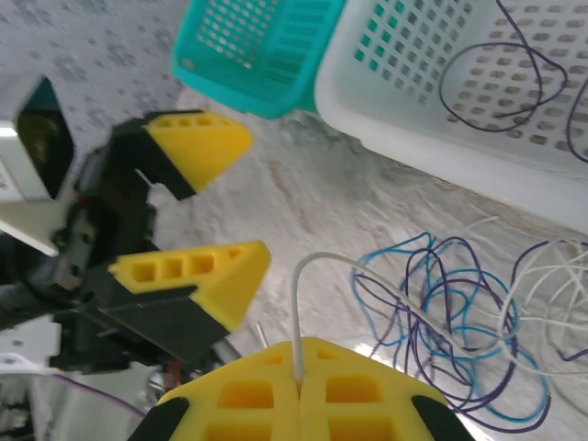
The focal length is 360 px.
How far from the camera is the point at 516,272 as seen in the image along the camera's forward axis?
0.774ft

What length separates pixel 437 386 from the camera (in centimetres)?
25.7

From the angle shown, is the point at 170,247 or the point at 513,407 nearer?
the point at 513,407

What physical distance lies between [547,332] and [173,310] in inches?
8.67

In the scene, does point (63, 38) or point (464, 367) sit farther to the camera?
point (63, 38)

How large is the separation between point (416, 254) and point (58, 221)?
0.796ft

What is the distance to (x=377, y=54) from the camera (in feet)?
0.82

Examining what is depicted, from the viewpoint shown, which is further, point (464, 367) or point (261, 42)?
point (261, 42)

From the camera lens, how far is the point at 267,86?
17.81 inches

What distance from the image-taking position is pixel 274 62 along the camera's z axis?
0.46 m

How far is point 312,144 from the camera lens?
1.274 ft

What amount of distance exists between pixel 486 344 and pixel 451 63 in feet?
0.69

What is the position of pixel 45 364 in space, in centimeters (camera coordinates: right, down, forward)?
(-25.9, 14.9, 36.8)

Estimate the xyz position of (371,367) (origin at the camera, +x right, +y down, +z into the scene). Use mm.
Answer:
(16, 30, 74)

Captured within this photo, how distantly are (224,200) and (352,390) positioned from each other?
1.418 feet

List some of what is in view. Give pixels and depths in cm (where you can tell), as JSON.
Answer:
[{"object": "whitish cable", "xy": [295, 312]}, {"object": "marbled counter", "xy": [303, 175], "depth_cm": 39.1}, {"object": "cables", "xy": [450, 335]}]

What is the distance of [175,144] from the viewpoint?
227 millimetres

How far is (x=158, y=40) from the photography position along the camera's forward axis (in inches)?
25.60
